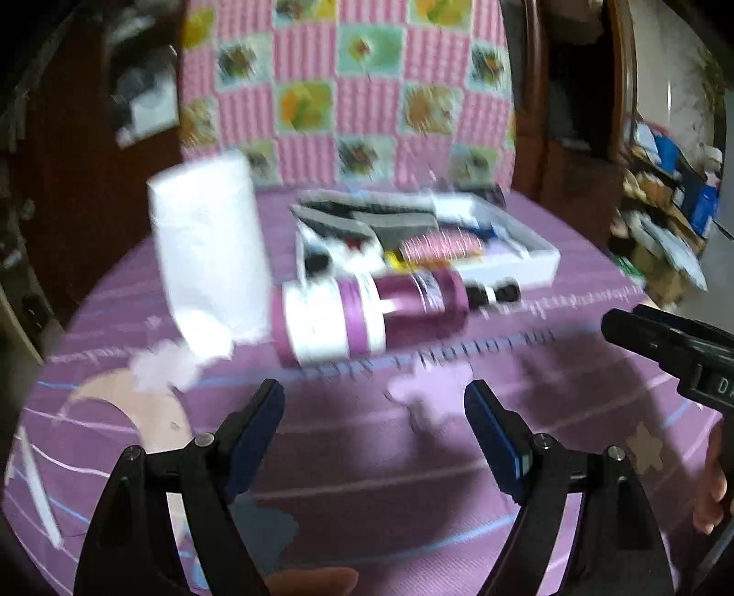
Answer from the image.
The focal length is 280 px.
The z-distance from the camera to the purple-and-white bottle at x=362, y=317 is 17.4 cm.
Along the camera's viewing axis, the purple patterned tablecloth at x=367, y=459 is 14.4 cm out.
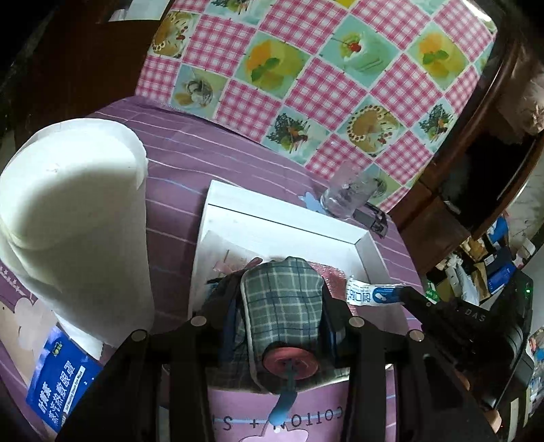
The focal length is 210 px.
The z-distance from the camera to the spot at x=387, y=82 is 29.0 cm.
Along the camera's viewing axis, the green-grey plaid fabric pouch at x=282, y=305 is 9.4 cm out.
